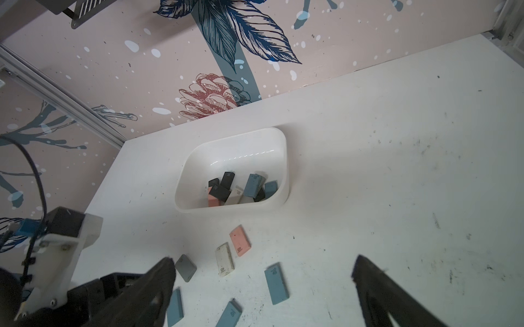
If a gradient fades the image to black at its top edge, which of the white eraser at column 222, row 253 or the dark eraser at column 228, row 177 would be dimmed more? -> the dark eraser
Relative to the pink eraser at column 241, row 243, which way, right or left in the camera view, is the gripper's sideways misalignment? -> right
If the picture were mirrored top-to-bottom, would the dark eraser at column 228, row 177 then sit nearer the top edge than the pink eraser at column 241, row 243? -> no
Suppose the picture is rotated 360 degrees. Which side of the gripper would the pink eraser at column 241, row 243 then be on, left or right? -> left
